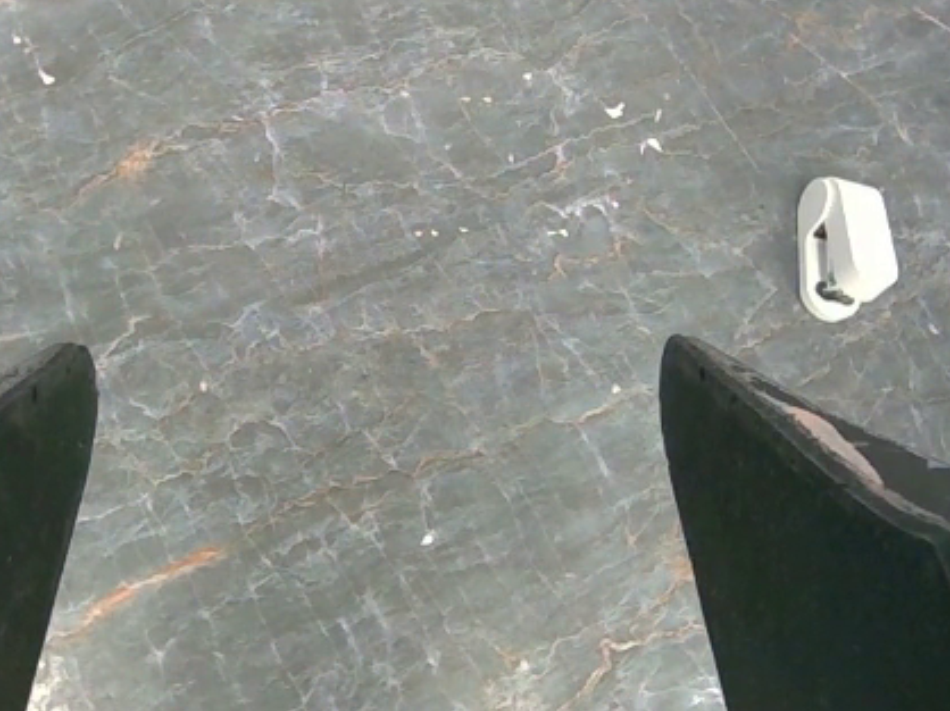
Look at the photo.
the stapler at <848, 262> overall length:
6 centimetres
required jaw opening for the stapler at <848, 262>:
4 centimetres
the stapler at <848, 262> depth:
43 centimetres
